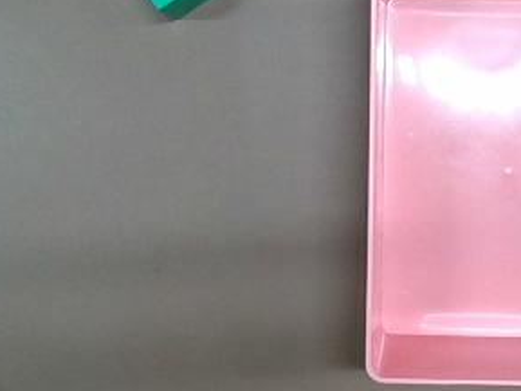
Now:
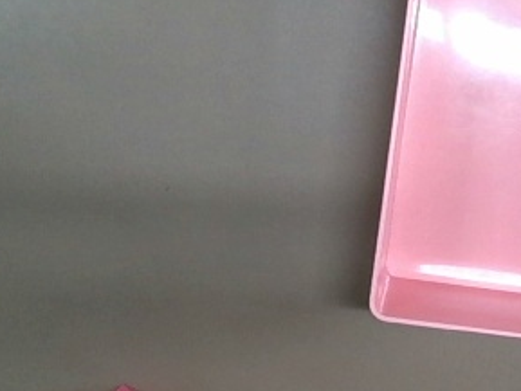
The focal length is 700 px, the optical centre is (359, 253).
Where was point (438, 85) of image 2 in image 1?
[412, 142]
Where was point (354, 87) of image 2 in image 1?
[330, 152]
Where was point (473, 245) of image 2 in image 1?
[465, 295]
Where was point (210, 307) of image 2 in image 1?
[210, 383]
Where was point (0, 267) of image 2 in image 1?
[0, 364]
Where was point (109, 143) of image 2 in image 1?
[96, 231]
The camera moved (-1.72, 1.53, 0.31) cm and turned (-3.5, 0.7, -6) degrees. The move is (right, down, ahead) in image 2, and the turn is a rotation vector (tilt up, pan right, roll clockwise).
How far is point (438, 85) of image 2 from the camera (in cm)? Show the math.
Same point in image 1: (412, 142)
Lens distortion: small
Without the rotation = (412, 142) rotated by (3.5, -0.7, 6) degrees = (418, 104)
Shift in x = 418 - 438 = -20 px
Pixels from centre = 418 - 359 = 59 px
Depth = (focal length · move right - pixels from centre · move ahead) / shift = (700 · (-1.72) - 59 · 0.31) / (-20) = (-1204 - 18.29) / (-20) = -1222.29 / (-20) = 61.1 cm
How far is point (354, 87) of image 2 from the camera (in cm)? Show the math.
Same point in image 1: (330, 152)
Lens distortion: small
Without the rotation = (330, 152) rotated by (3.5, -0.7, 6) degrees = (334, 105)
Shift in x = 334 - 354 = -20 px
Pixels from centre = 334 - 359 = -25 px
Depth = (focal length · move right - pixels from centre · move ahead) / shift = (700 · (-1.72) - (-25) · 0.31) / (-20) = (-1204 - (-7.75)) / (-20) = -1196.25 / (-20) = 59.8 cm
